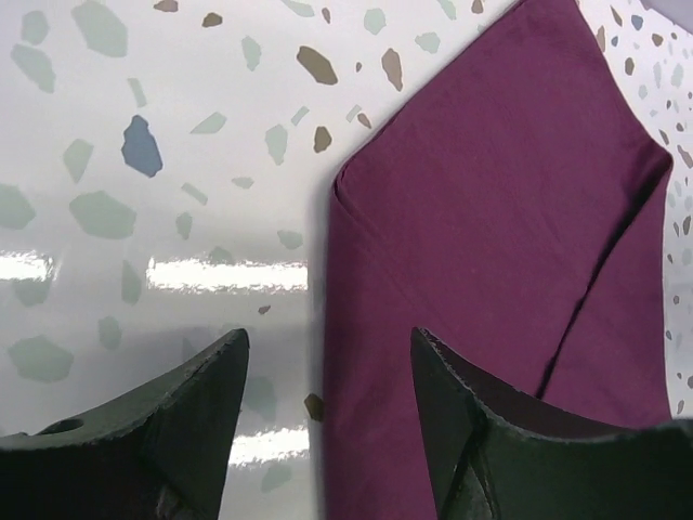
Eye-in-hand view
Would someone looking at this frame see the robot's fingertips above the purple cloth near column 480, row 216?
No.
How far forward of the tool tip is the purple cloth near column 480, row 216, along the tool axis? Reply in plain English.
The forward distance from the fingertips along the approach axis to the purple cloth near column 480, row 216 is 0.094 m.
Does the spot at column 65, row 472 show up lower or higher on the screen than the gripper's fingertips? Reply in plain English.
In the picture, the spot at column 65, row 472 appears lower than the gripper's fingertips.
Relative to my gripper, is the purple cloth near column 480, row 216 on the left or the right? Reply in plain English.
Aligning the TCP with the purple cloth near column 480, row 216 requires a shift to the right.
